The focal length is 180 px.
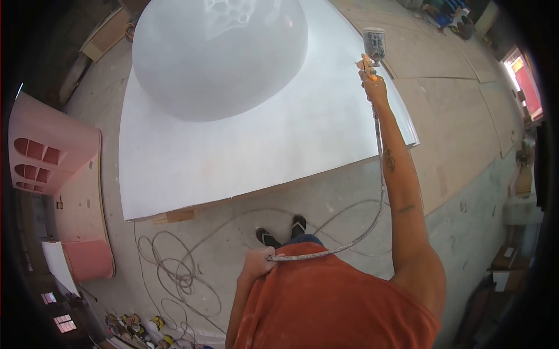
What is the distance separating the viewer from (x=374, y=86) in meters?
0.404

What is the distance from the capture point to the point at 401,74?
1500 mm

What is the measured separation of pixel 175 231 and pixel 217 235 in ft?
1.475

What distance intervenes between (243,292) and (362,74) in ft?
2.405

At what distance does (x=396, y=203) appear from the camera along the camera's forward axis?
1.043ft

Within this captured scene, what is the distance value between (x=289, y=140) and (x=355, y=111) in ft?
0.990

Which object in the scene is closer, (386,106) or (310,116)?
(386,106)

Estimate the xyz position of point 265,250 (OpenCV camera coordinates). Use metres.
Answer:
(-0.033, 0.246, 0.484)

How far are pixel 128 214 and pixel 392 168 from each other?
3.707ft

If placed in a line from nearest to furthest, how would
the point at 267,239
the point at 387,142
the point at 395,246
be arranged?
the point at 395,246 < the point at 387,142 < the point at 267,239

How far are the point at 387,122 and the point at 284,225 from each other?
45.97 inches

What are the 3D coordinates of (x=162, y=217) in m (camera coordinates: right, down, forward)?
(-0.577, 0.252, 0.744)

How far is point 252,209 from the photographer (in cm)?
141.8

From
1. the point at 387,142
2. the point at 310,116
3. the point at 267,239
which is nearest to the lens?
the point at 387,142

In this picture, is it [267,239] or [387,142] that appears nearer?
[387,142]

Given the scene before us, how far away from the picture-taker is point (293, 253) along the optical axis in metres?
0.545

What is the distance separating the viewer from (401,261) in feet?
0.680

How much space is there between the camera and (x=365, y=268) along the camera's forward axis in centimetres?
126.6

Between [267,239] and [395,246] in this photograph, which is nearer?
[395,246]

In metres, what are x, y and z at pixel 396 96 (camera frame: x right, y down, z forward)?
(0.605, -0.359, 0.705)

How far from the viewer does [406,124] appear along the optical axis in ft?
2.205

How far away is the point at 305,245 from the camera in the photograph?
593mm

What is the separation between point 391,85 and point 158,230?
7.382ft
